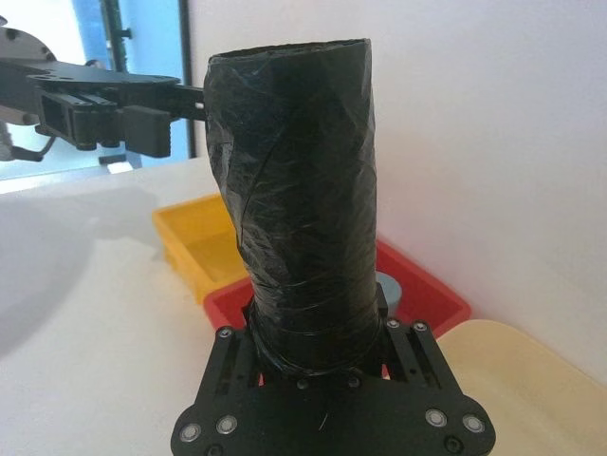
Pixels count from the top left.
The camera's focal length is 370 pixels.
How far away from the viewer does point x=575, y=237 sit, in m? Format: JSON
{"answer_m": 0.329}
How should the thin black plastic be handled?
Grip it gently around the middle so the thin plastic doesn't tear or unravel.
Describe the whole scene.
A wrist camera looks past a black gripper that is holding a roll of shiny black plastic. Behind it, yellow, red and cream trays sit on a white surface beside a pale wall. Another black robot arm reaches in from the left, with a bright blue-tinted window behind it.
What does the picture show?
A black gripper holds a roll of thin black plastic upright above a white surface with colored trays.
